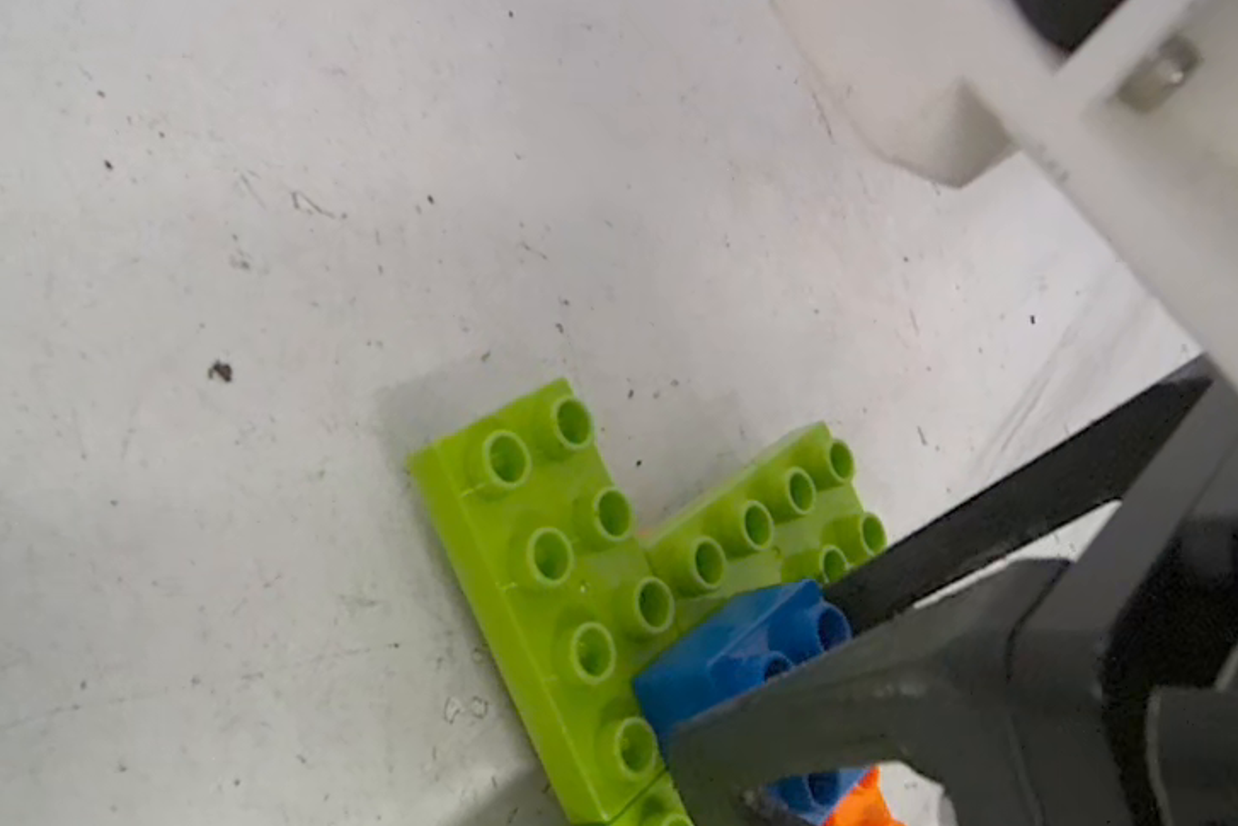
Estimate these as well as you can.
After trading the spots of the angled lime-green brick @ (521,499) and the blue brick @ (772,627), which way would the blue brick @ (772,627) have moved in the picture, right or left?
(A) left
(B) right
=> A
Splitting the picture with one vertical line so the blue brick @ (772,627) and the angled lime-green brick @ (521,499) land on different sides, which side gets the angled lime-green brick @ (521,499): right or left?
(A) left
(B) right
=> A
